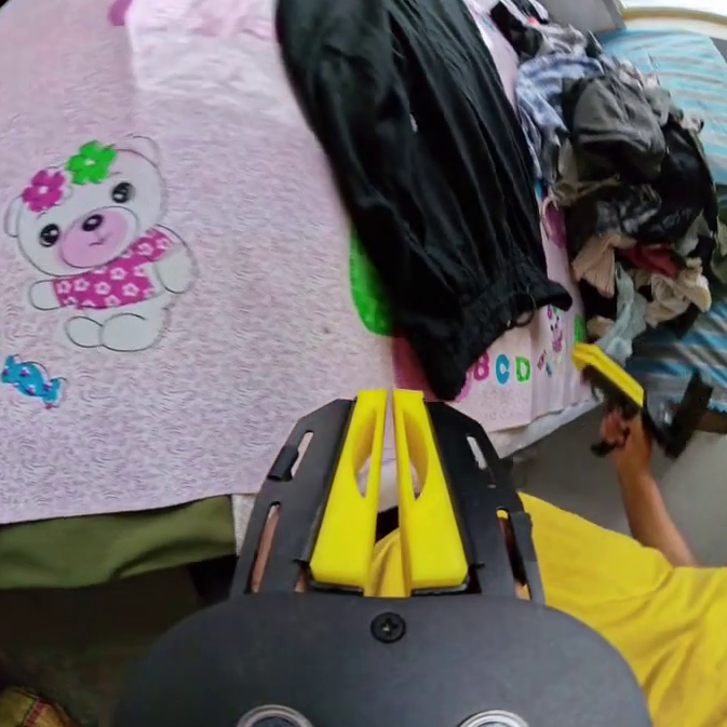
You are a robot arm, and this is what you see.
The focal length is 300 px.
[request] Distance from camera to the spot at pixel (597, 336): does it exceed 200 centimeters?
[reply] No
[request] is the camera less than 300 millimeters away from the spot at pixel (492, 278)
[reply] No
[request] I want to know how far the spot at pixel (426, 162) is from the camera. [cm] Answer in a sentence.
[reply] Relative to the camera, the spot at pixel (426, 162) sits at a depth of 33.6 centimeters.
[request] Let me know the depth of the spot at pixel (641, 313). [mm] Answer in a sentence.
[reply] The spot at pixel (641, 313) has a depth from the camera of 882 millimeters.
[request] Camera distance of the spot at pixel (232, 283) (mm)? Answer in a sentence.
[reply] From where the picture was taken, the spot at pixel (232, 283) is about 234 millimeters away.
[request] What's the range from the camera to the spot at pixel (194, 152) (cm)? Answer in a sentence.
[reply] From the viewpoint of this photo, the spot at pixel (194, 152) is 19.8 centimeters away.
